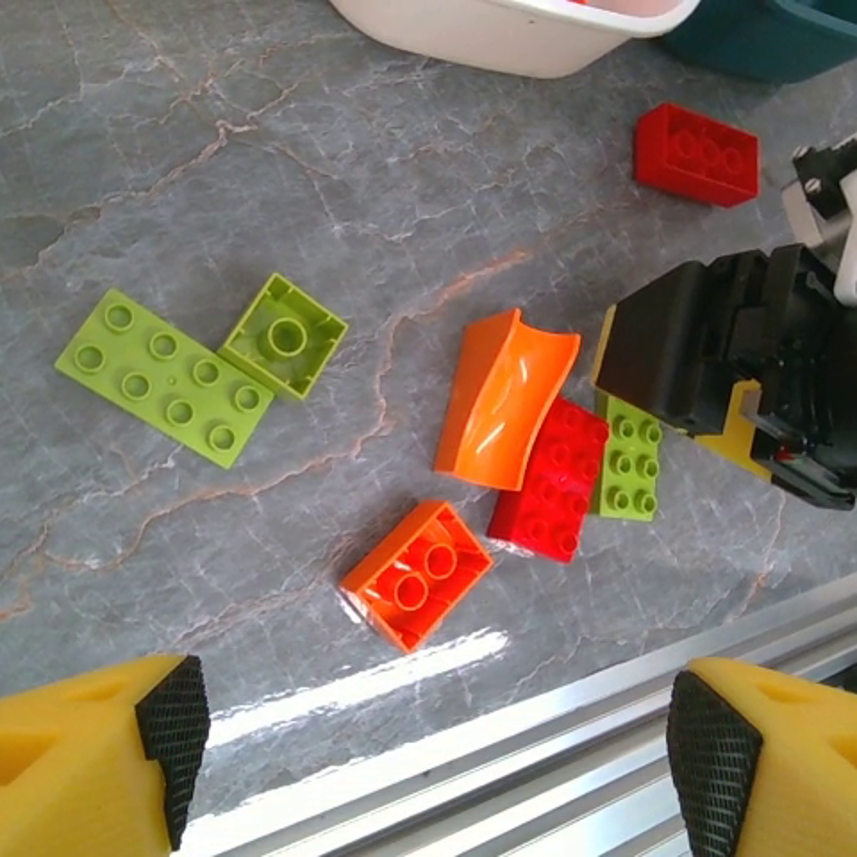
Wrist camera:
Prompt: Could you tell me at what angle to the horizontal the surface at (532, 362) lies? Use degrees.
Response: 12

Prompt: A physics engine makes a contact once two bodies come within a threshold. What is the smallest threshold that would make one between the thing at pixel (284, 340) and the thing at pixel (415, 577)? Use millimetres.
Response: 59

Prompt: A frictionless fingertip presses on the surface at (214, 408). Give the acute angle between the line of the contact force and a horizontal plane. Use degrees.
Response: 89

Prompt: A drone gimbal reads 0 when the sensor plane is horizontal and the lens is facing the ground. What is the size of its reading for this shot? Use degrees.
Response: 27

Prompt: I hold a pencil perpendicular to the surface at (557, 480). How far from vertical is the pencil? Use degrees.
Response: 3

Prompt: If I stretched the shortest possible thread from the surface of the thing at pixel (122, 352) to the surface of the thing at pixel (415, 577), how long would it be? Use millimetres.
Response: 58

